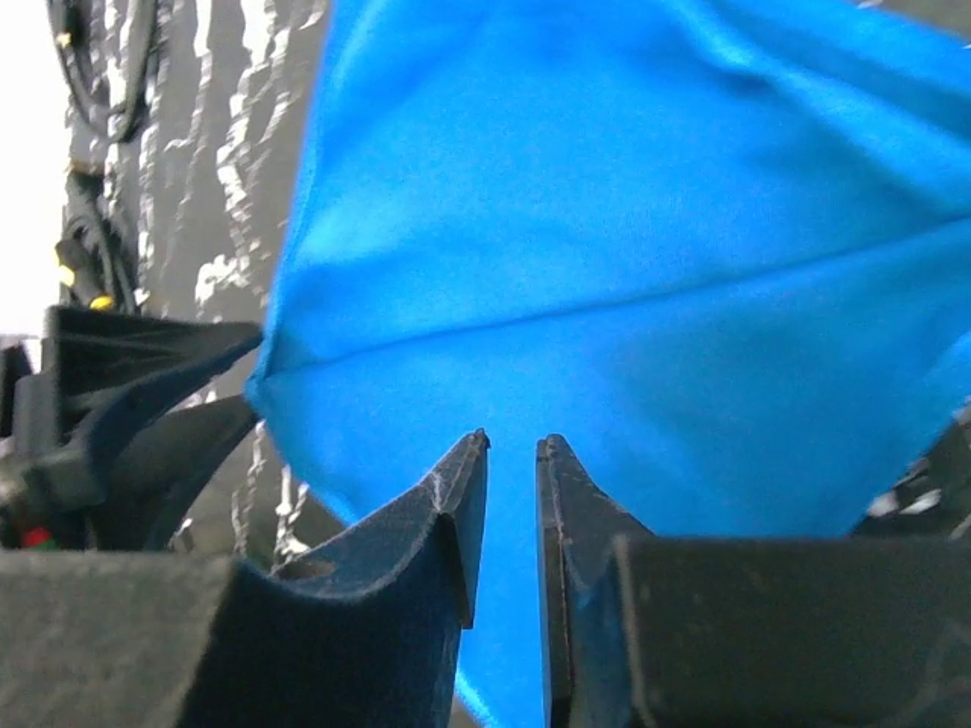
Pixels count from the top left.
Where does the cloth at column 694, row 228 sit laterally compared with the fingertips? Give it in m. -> For the fingers to line up with the cloth at column 694, row 228, the hand should shift 0.048 meters to the right.
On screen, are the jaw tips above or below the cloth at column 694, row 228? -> The jaw tips appear below the cloth at column 694, row 228 in the photo.
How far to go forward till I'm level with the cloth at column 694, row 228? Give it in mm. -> The remaining forward travel before the fingers are even with the cloth at column 694, row 228 is 55 millimeters.
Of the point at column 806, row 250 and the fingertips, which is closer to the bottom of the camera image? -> The fingertips are nearer the bottom of the camera image than the point at column 806, row 250.
